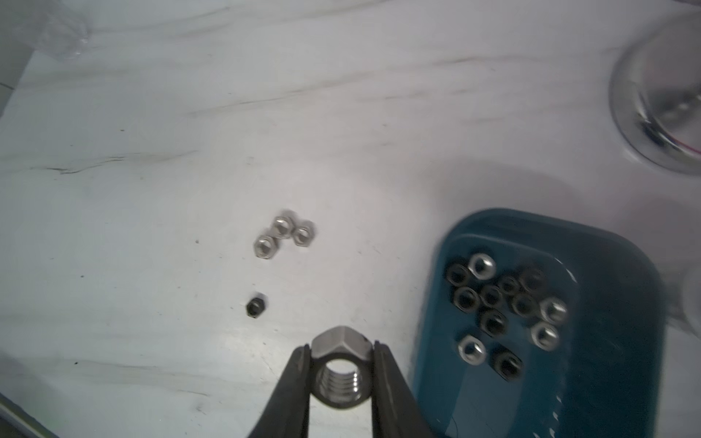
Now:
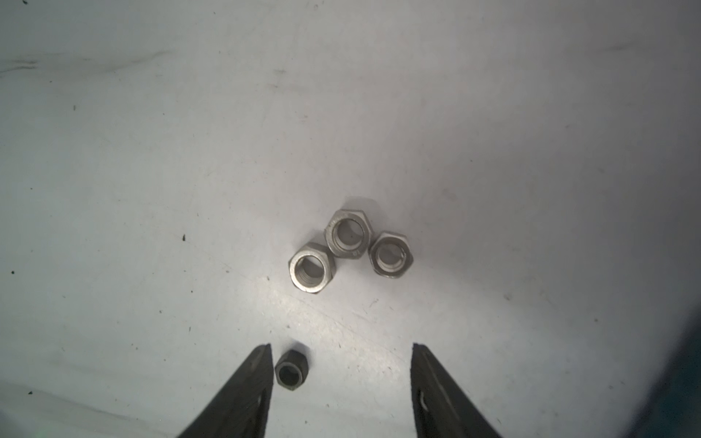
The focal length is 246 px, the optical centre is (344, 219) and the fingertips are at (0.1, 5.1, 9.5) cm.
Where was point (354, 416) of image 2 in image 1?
[291, 333]
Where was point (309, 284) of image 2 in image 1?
[263, 254]
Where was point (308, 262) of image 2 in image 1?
[263, 245]
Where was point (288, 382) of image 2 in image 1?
[253, 313]
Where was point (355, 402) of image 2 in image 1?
[291, 323]
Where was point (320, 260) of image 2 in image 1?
[269, 244]
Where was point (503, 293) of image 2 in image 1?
[357, 250]
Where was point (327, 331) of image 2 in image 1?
[275, 284]
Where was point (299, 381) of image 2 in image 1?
[259, 313]
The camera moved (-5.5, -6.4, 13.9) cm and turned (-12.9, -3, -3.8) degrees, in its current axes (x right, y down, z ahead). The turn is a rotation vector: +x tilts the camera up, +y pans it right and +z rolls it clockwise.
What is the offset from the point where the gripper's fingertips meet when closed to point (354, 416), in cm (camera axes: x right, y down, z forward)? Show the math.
In image 1: (291, 333)
Lens distortion: small
With the camera's turn undone = (291, 333) rotated by (12.9, 3, 3.8) degrees = (303, 267)
Parallax in y = 267 - 416 = -149 px
Pixels from centre = 267 - 219 = 48 px
Depth = (focal length * move down - pixels from centre * move ahead) / parallax = (246 * (-6.4) - 48 * 13.9) / (-149) = (-1574.4 - 667.2) / (-149) = -2241.6 / (-149) = 15.0 cm
Right of the camera ≈ 0.6 cm
Down from the camera ≈ 11.3 cm
From the fingertips = (right, down, depth) - fingertips = (0.6, 11.3, 15.0) - (0.1, 5.1, 9.5) = (0.5, 6.2, 5.5) cm
Is that point where the fingertips would close? no
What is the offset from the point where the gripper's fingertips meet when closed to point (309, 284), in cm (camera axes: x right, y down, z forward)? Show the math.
In image 1: (263, 254)
Lens distortion: small
With the camera's turn undone = (263, 254) rotated by (12.9, 3, 3.8) degrees = (277, 193)
Parallax in y = 193 - 284 = -91 px
Pixels from centre = 193 - 219 = -26 px
Depth = (focal length * move down - pixels from centre * move ahead) / parallax = (246 * (-6.4) - (-26) * 13.9) / (-91) = (-1574.4 - (-361.4)) / (-91) = -1213 / (-91) = 13.3 cm
Right of the camera ≈ -1.9 cm
Down from the camera ≈ 3.3 cm
From the fingertips = (right, down, depth) - fingertips = (-1.9, 3.3, 13.3) - (0.1, 5.1, 9.5) = (-2.0, -1.8, 3.8) cm
Is that point where the fingertips would close? no
